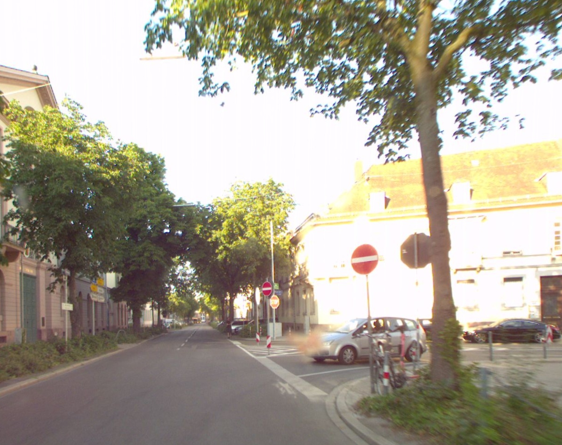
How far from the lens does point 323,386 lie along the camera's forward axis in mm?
9450

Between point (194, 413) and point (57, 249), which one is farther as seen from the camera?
point (57, 249)

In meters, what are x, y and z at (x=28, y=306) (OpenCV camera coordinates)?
(-16.73, 5.15, 27.05)

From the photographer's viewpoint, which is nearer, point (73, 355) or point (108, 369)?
point (108, 369)

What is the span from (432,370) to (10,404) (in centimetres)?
764

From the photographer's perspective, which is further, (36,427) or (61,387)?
(61,387)

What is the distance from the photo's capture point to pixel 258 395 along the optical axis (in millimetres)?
8334

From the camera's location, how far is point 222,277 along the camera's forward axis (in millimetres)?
50582

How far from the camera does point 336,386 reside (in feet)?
31.1

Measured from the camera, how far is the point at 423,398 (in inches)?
249

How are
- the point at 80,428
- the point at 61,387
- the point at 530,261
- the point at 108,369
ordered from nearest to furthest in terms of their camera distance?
the point at 80,428 → the point at 61,387 → the point at 108,369 → the point at 530,261

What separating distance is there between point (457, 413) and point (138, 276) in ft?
112

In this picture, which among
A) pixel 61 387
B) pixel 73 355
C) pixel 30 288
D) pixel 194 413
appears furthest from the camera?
pixel 30 288

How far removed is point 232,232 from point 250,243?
260 inches

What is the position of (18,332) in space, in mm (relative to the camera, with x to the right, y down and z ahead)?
(-12452, 4894, 19123)

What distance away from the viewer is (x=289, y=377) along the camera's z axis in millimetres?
10965

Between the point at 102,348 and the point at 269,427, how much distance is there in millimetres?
18363

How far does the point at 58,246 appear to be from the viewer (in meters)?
17.5

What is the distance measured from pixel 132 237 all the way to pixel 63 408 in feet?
106

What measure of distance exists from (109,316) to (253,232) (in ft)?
95.2

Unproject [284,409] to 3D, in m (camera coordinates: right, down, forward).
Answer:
(0.05, 2.96, 7.05)

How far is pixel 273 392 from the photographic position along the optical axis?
871 cm

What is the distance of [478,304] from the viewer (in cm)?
3215
